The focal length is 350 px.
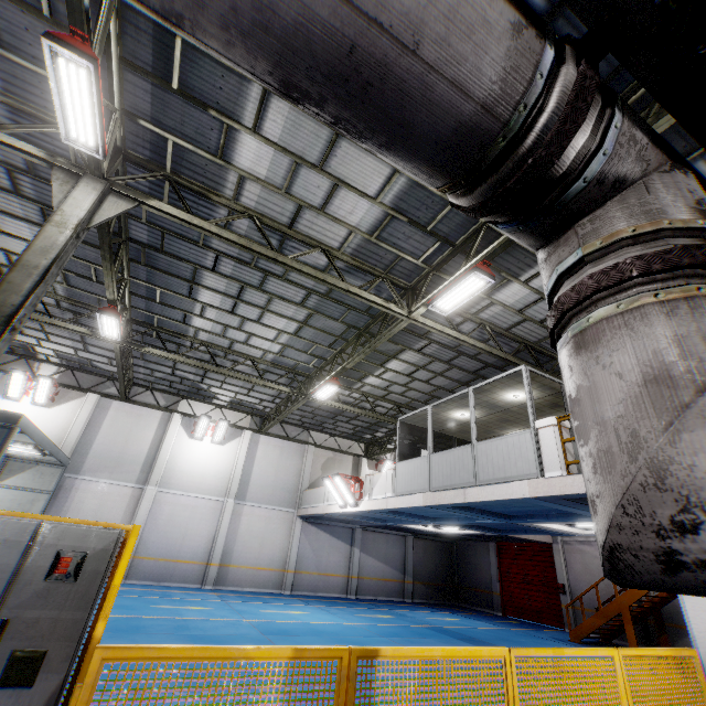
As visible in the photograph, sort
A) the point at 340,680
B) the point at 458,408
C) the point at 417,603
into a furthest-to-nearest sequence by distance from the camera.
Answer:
the point at 417,603
the point at 458,408
the point at 340,680

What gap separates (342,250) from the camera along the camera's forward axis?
9.31 meters

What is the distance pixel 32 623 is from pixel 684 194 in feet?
17.1

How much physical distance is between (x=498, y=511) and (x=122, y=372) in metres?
16.2

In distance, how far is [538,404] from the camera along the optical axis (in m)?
11.6

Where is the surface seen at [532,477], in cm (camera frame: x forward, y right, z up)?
(842, 428, -296)

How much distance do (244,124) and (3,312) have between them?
516 cm

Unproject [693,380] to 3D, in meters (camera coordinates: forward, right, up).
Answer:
(0.77, 0.75, -0.06)

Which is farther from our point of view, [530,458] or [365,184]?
[530,458]

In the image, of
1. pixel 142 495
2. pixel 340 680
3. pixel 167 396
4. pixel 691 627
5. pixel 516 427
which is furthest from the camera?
pixel 167 396

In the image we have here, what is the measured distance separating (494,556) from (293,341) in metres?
18.9

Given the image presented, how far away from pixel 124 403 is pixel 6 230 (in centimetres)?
1104

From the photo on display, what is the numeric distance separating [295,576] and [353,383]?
11766mm

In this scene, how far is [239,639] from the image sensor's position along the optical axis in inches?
362

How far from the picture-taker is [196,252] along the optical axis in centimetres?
1002

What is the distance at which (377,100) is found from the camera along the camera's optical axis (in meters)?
0.90

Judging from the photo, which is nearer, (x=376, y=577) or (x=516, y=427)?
(x=516, y=427)

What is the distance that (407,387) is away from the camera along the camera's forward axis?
16281mm

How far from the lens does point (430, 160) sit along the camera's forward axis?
1.03 metres

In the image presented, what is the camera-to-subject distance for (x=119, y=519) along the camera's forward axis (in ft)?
55.5

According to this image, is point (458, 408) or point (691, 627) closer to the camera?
point (691, 627)

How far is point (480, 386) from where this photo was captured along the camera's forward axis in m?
10.9

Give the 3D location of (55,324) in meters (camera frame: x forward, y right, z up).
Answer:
(12.19, -10.26, 0.97)
